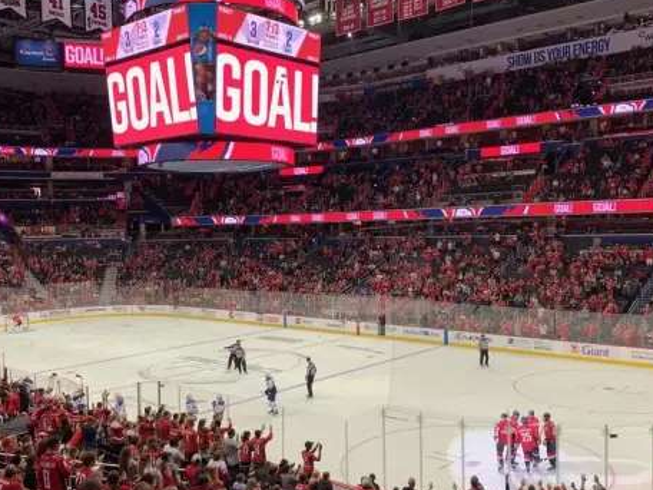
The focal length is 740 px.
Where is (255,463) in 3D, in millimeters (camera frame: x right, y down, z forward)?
(-1143, 3525, 11836)

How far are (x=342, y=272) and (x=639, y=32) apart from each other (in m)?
18.6

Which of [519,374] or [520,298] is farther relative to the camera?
[520,298]

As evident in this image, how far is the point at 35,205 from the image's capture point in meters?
53.4

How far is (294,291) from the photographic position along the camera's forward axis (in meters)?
38.6

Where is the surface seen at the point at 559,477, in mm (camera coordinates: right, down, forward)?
(4173, 4172, 12969)

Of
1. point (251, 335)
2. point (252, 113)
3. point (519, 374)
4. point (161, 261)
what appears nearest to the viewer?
point (252, 113)

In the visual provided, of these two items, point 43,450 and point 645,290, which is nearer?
point 43,450

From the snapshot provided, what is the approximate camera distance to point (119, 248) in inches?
2007

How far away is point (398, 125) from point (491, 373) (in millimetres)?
24009

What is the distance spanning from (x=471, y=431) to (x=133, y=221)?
143ft

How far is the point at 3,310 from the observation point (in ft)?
119

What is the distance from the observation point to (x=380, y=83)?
4871 cm

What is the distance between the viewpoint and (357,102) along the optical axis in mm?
48989

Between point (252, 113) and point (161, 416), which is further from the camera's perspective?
point (252, 113)

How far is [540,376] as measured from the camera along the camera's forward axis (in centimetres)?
2200

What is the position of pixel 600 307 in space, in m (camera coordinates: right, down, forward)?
(9.58, 2.18, 25.47)

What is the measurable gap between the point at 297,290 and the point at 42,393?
72.8 ft

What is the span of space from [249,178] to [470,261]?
23.7 metres

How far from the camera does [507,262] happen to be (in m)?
31.8

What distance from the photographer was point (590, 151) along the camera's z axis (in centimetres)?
3611

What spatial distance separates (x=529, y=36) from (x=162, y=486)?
123 feet

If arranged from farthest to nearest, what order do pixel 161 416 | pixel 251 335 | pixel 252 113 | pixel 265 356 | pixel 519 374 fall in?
pixel 251 335
pixel 265 356
pixel 519 374
pixel 252 113
pixel 161 416
